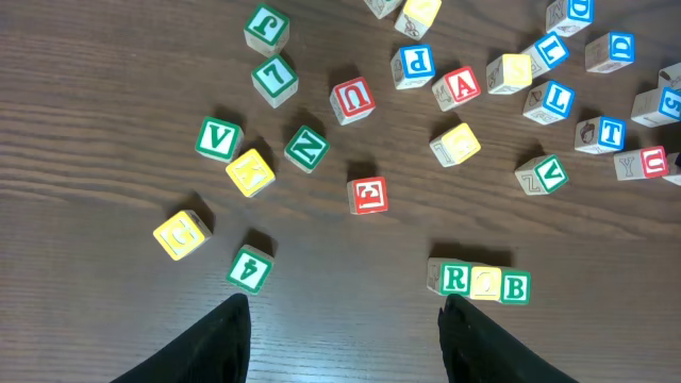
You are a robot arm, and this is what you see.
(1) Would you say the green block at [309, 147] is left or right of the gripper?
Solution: Left, judging by the image.
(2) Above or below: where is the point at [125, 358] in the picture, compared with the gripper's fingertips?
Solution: In the picture, the point at [125, 358] is below the gripper's fingertips.
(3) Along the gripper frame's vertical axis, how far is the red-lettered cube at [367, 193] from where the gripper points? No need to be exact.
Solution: Move the gripper 6 centimeters down.
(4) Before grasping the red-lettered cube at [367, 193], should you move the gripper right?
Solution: Yes.
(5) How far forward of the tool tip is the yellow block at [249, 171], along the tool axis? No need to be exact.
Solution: Still 20 centimeters.
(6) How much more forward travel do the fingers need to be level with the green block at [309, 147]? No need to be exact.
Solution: 21 centimeters in the pointing direction.
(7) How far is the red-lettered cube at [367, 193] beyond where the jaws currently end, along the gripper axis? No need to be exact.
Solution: The red-lettered cube at [367, 193]: 20 centimeters.
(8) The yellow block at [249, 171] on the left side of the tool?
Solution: Yes.
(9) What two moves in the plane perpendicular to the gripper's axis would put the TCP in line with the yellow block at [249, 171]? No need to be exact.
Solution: The gripper should go 8 centimeters left and 4 centimeters down.
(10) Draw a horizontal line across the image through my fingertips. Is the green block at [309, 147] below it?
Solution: No.
